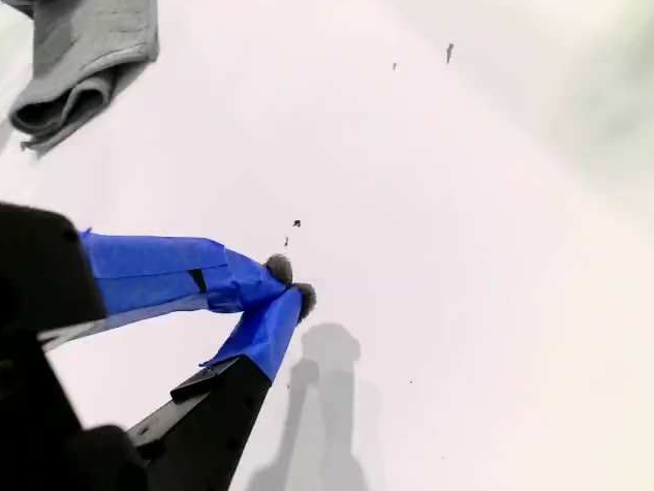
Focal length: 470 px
z offset the point at (262,23) from the point at (530,411) (mm): 123
camera range to the point at (352,362) (mm): 147
distance from camera to the point at (50,176) (mm): 312
the point at (191,86)–the point at (262,23) distance (mm): 51
measured depth of the point at (457,200) (mm): 145
nearer of the point at (342,79) and the point at (191,86): point at (342,79)
point-to-point distance the point at (50,176)–the point at (342,79) (mm): 226
